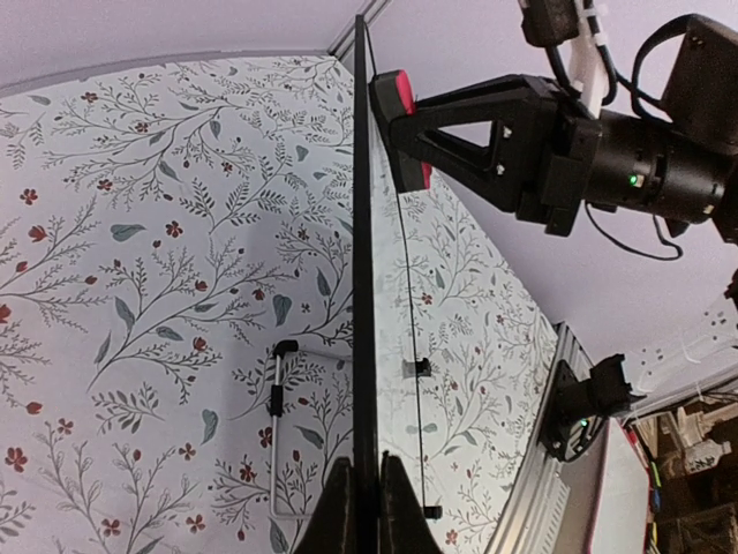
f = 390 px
Question: Compare the depth of the spot at pixel (435, 423) and the spot at pixel (332, 171); which is closer to the camera?
Answer: the spot at pixel (435, 423)

Question: Could you check if the spot at pixel (43, 367) is closer to the camera than 130 mm?
Answer: nope

Question: Which one's further back, the spot at pixel (605, 414) or the spot at pixel (608, 251)?
Answer: the spot at pixel (608, 251)

Question: What's the distance from my viewpoint to the spot at pixel (57, 307)? Use mm.
Answer: 233 mm

